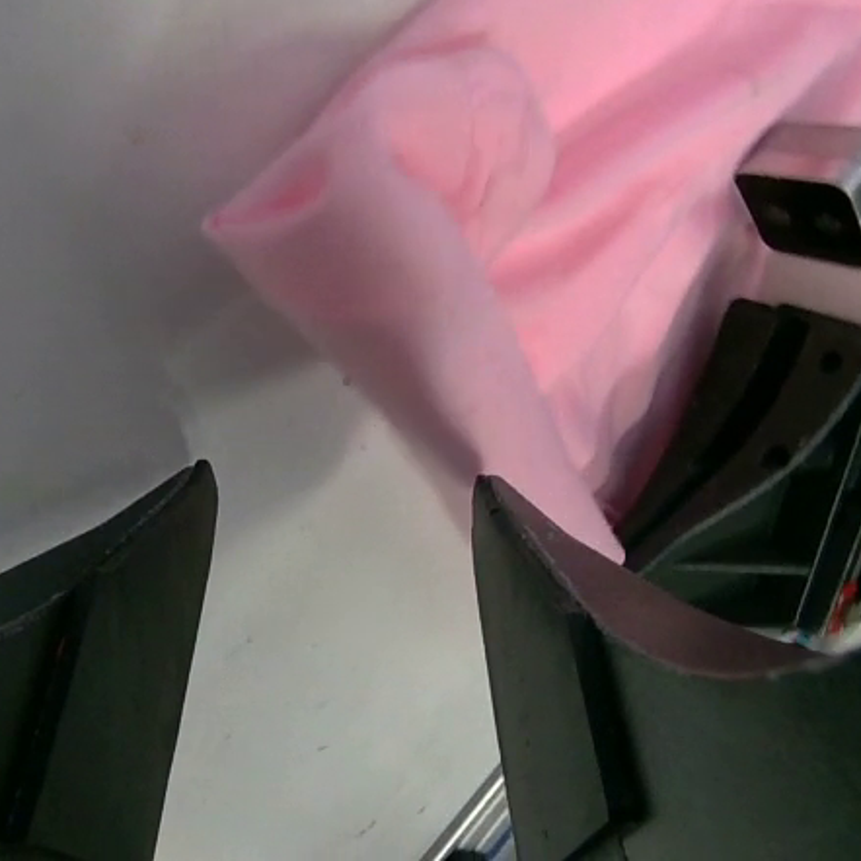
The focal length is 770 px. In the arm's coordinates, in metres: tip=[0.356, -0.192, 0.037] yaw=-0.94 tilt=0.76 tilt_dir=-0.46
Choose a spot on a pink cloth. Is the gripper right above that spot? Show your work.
Pink cloth: at (503, 232)
Going straight down, the gripper lands at: (266, 427)
Offset right in the picture: about 0.054 m
Offset up in the picture: about 0.036 m
Picture right, in the arm's axes = (cos(yaw), sin(yaw)) = (cos(-0.94), sin(-0.94)) = (0.590, -0.808)
Picture up, in the arm's axes = (-sin(yaw), cos(yaw)) = (0.808, 0.590)
Move = offset right * picture right + offset up * picture up = 0.054 * (0.590, -0.808) + 0.036 * (0.808, 0.590) = (0.061, -0.022) m
New position = tip + move = (0.356, -0.192) + (0.061, -0.022) = (0.417, -0.214) m
Distance to move = sqrt(0.061^2 + (-0.022)^2) = 0.065 m
Lined up (within 0.02 m)? 0.065 >= 0.02, so no
